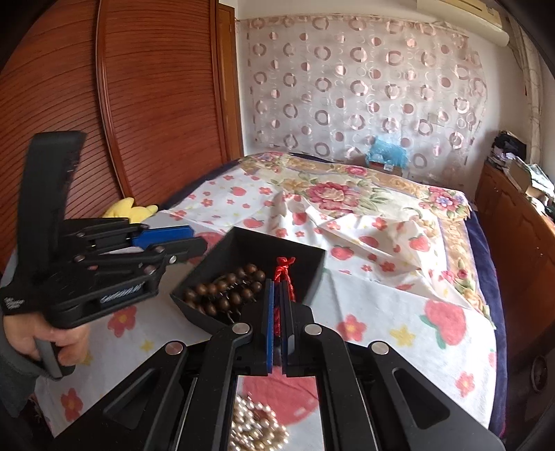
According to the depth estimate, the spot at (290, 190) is 103.9 centimeters from the camera.
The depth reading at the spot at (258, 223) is 82.4 centimeters.
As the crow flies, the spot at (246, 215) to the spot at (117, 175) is 59.3 centimeters.
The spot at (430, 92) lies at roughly 111.0 centimeters from the camera.
